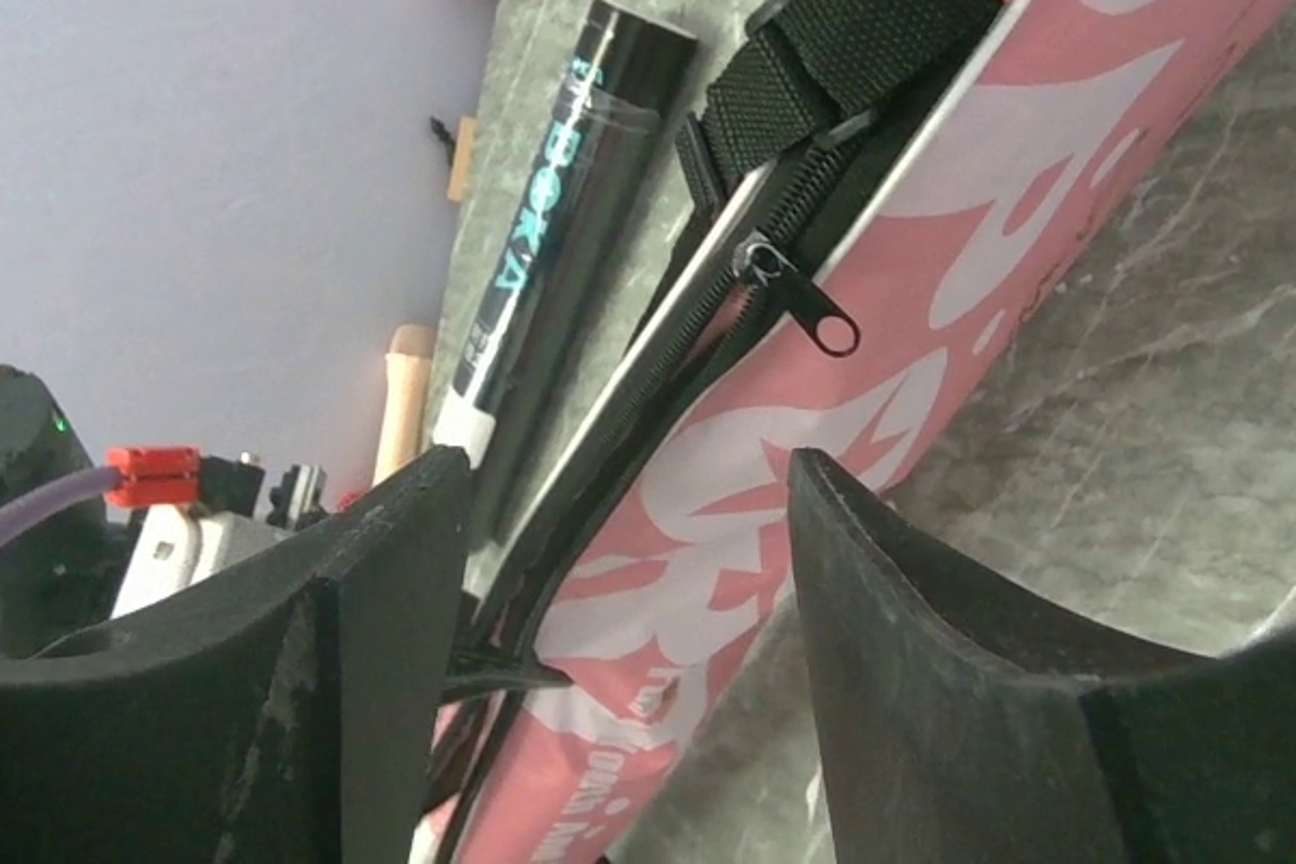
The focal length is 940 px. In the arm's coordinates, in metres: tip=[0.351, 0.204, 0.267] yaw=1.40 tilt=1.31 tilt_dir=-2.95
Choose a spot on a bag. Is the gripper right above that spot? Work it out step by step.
Bag: at (956, 89)
Going straight down, the gripper lands at: (1276, 527)
Gap right in the image ≈ 0.044 m, after correcting for the viewing angle (in raw pixels, the point is left of the landing spot)
Gap up in the image ≈ 0.057 m
Image right, in the arm's axes = (cos(yaw), sin(yaw)) = (cos(1.40), sin(1.40)) = (0.170, 0.985)
Image up, in the arm's axes = (-sin(yaw), cos(yaw)) = (-0.985, 0.170)
Move = gap right · image right + gap up · image up = 0.044 · (0.170, 0.985) + 0.057 · (-0.985, 0.170) = (-0.049, 0.053) m
Goal = tip + move = (0.351, 0.204) + (-0.049, 0.053) = (0.302, 0.257) m
Length of the move = √((-0.049)² + 0.053²) = 0.072 m
Lined up (within 0.02 m)? 0.072 ≥ 0.02, so no
